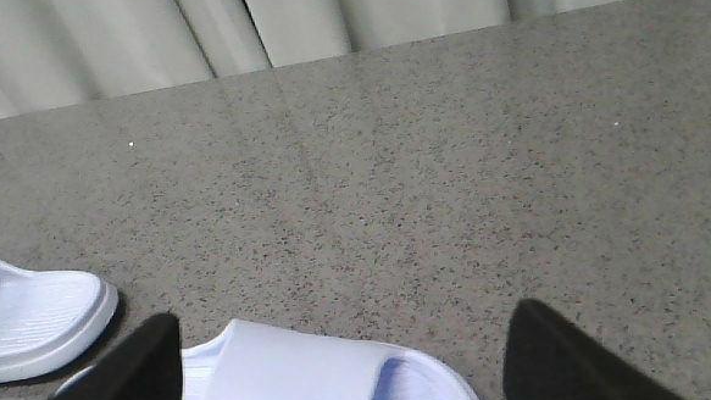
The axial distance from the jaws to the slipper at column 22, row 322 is 9.7 inches.
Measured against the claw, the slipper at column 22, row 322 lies left.
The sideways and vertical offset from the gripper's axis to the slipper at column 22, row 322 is 8.3 inches left and 6.0 inches down.
